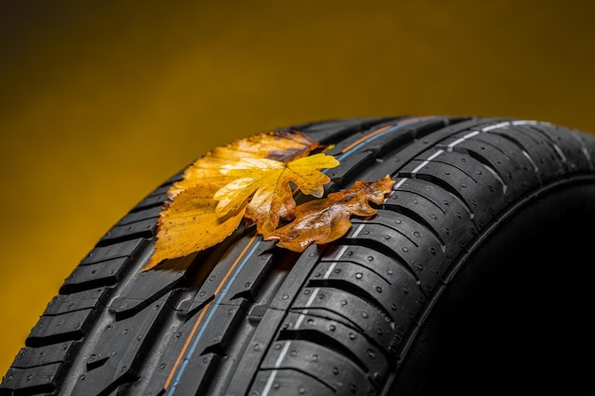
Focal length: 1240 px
**Question:** Give the depth of the tread block at (373, 290) relative to the camera. (Unit: millimeters) Digits only.
**Answer:** 534

